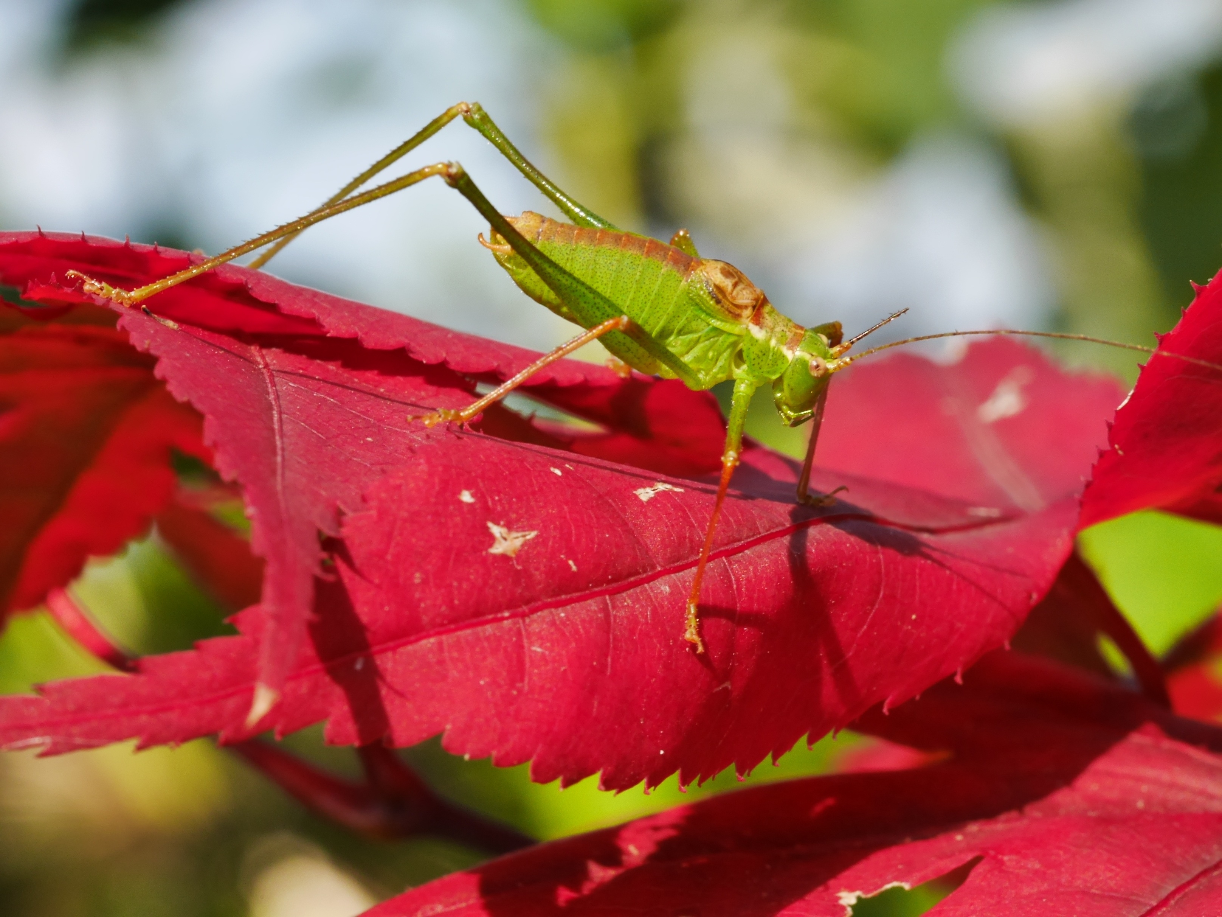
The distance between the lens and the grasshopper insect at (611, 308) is 65 mm.
